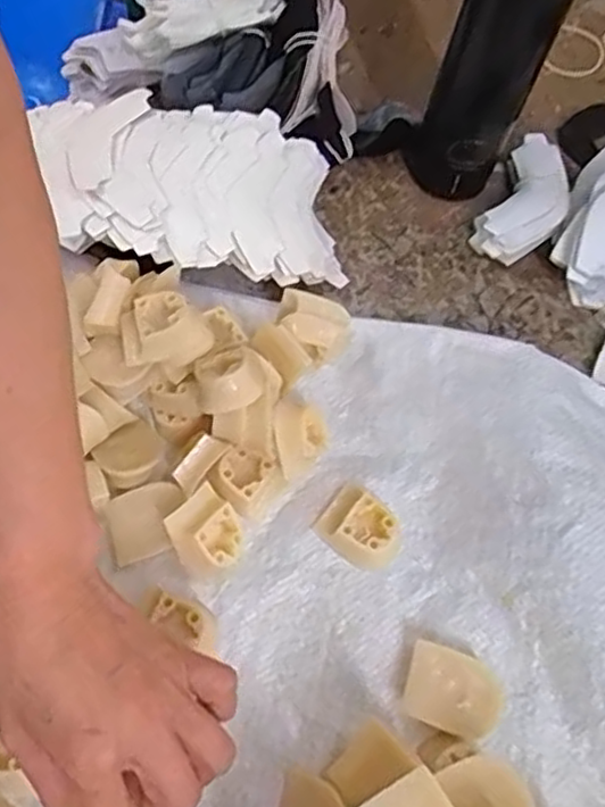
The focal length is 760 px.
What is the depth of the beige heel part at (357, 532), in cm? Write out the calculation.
Edge pixels: (329, 502), (394, 555)
Physical size ≈ 4.8 cm
Size in the image = sqrt((394 - 329)^2 + (555 - 502)^2) = 84 px
Distance = focal length * physical size / size in the image = 760 * 4.8 / 84 = 43.4 cm
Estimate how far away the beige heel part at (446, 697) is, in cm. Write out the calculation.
Edge pixels: (406, 674), (502, 710)
Physical size ≈ 5.3 cm
Size in the image = sqrt((502 - 406)^2 + (710 - 674)^2) = 103 px
Distance = focal length * physical size / size in the image = 760 * 5.3 / 103 = 39.1 cm
